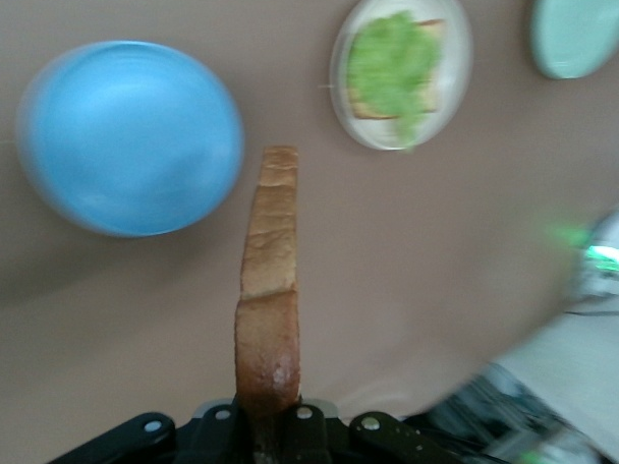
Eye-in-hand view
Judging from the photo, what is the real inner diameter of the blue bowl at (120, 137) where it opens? About 0.191 m
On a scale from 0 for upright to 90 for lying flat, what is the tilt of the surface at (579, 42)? About 78 degrees
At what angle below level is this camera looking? About 54 degrees
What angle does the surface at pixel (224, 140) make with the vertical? About 66 degrees
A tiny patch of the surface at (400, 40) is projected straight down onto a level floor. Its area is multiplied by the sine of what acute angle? About 79 degrees
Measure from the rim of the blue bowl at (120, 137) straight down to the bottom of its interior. About 0.017 m
